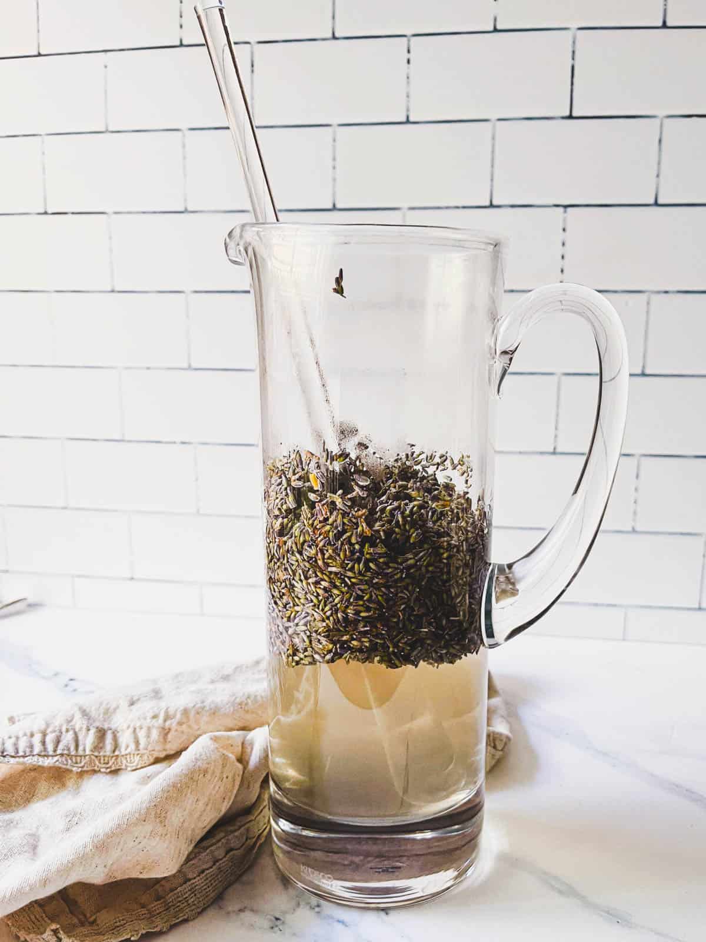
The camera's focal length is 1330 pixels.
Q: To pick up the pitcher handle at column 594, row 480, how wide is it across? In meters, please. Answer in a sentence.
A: A gripper closing on the pitcher handle at column 594, row 480 needs an opening of about 0.056 meters.
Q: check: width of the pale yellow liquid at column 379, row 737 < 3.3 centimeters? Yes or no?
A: No.
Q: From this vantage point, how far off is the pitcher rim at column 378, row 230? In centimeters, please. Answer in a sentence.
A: Seen from the camera, the pitcher rim at column 378, row 230 lies at a depth of 47.4 centimeters.
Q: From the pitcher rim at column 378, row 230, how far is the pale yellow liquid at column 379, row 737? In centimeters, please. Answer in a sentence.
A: Measured point to point, the pitcher rim at column 378, row 230 and the pale yellow liquid at column 379, row 737 are 18.8 centimeters apart.
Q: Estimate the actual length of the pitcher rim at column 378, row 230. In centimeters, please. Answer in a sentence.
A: The object referred to as the pitcher rim at column 378, row 230 is roughly 9.8 centimeters long.
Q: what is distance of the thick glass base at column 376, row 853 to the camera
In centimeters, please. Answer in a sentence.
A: Along the camera's viewing axis, the thick glass base at column 376, row 853 is 50.6 centimeters out.
